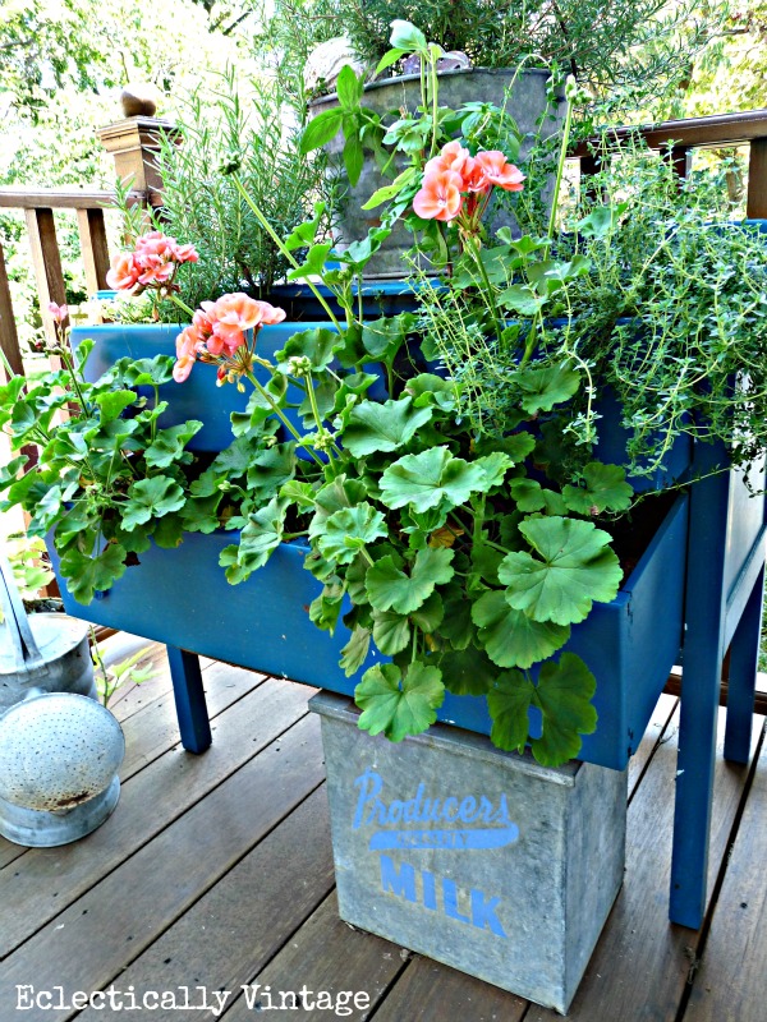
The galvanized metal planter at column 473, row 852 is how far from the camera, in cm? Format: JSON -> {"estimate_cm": 124.7}
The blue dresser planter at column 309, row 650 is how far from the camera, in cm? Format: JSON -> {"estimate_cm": 122.5}
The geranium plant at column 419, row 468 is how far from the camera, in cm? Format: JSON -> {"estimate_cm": 103.2}
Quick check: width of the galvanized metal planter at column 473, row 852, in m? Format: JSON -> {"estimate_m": 0.240}
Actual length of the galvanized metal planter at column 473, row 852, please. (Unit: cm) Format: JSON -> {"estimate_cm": 39.5}
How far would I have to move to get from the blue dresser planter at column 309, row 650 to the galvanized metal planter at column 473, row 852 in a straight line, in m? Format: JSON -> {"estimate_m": 0.277}
